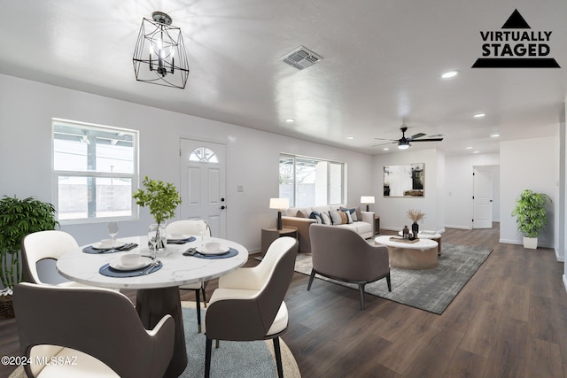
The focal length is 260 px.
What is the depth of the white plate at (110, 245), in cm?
189.9
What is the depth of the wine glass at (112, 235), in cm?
187.7
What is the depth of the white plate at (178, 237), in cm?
223.4
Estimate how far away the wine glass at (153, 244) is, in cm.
173.1
